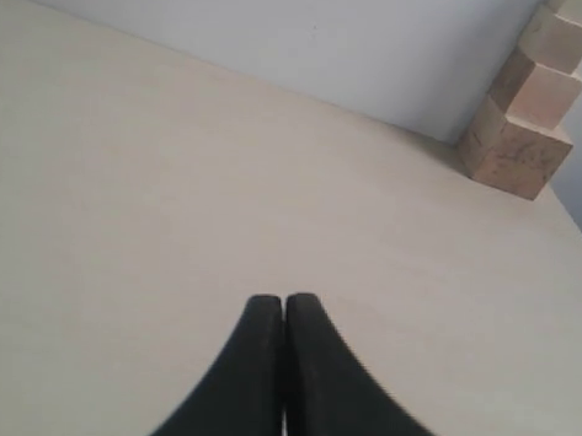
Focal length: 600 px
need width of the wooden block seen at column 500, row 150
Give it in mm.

102

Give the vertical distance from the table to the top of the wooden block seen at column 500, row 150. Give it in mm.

76

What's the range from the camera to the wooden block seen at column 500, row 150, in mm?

649

